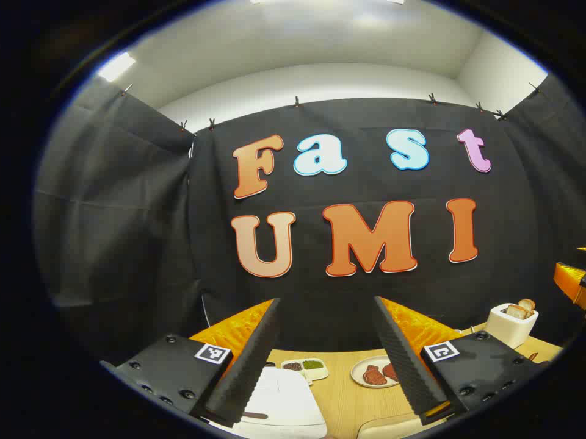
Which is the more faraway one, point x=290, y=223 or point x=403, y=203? point x=290, y=223
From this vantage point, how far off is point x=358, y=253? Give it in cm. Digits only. 68.0
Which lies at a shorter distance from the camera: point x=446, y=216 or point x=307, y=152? point x=446, y=216
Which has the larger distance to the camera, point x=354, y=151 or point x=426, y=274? point x=354, y=151
